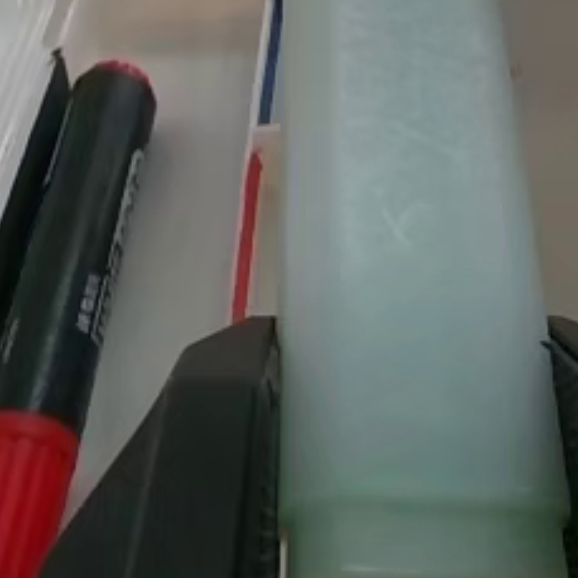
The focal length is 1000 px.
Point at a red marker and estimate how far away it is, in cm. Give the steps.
Location: (46, 367)
Edges: (0, 338), (97, 366)
Size in pixels = √((97 − 0)² + (366 − 338)²) = 101 px
True size ≈ 1.8 cm
Distance = focal length × true size ÷ size in pixels = 1000 × 1.8 ÷ 101 = 17.8 cm
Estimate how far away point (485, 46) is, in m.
0.119
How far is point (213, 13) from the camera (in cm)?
25.3
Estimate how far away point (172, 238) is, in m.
0.214
